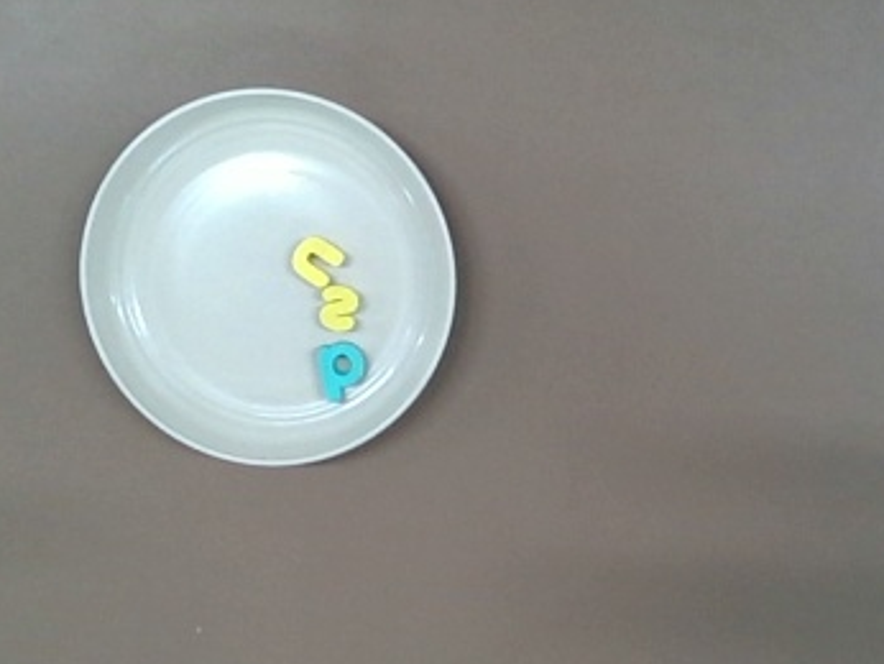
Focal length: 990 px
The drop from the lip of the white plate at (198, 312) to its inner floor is 2.0 cm.
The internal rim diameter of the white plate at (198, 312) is 18.8 cm.
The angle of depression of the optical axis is 82 degrees.
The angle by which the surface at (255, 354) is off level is 0 degrees.
